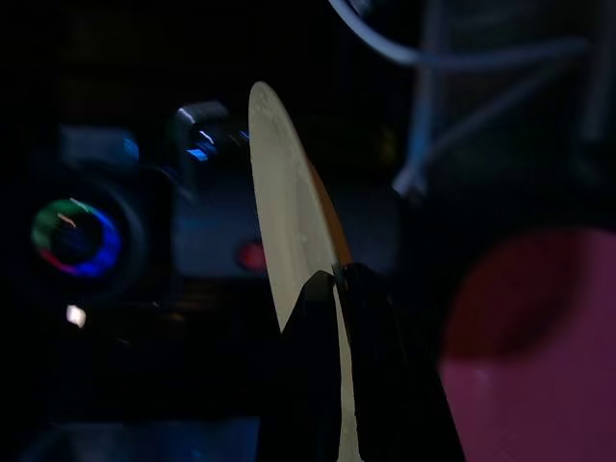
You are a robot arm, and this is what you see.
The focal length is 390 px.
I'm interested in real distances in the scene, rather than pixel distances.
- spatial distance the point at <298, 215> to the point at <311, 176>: 4.3 in
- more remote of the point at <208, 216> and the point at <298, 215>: the point at <208, 216>
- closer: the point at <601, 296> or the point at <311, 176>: the point at <311, 176>
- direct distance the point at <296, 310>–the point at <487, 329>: 10.2 in
